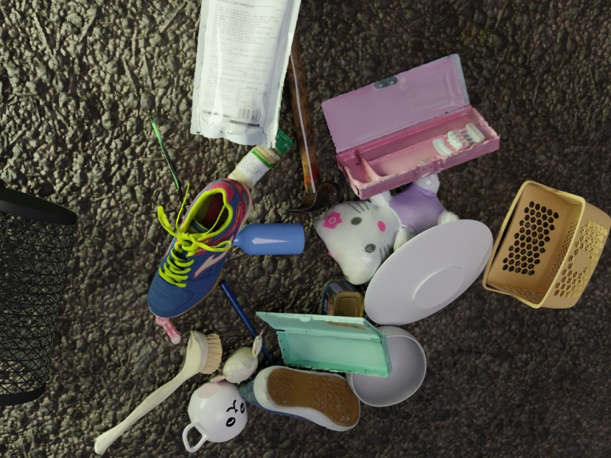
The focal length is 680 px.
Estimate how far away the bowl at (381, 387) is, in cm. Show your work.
Edge pixels: (413, 335), (366, 404)
True span parallel to the image plane ≈ 13.7 cm
Span in the image = √((413 − 366)² + (404 − 335)²) = 83 px
Depth = focal length × true span / span in the image = 680 × 13.7 / 83 = 112.2 cm
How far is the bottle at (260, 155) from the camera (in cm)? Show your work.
Edge pixels: (238, 181), (285, 134)
True span parallel to the image plane ≈ 10.0 cm
Span in the image = √((285 − 238)² + (181 − 134)²) = 66 px
Depth = focal length × true span / span in the image = 680 × 10.0 / 66 = 103.0 cm
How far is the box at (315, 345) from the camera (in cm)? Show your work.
Edge pixels: (260, 319), (383, 334)
True span parallel to the image plane ≈ 18.7 cm
Span in the image = √((383 − 260)² + (334 − 319)²) = 124 px
Depth = focal length × true span / span in the image = 680 × 18.7 / 124 = 102.5 cm
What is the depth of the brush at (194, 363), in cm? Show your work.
Edge pixels: (206, 335), (101, 454)
True span parallel to the image plane ≈ 24.8 cm
Span in the image = √((206 − 101)² + (454 − 335)²) = 159 px
Depth = focal length × true span / span in the image = 680 × 24.8 / 159 = 106.1 cm
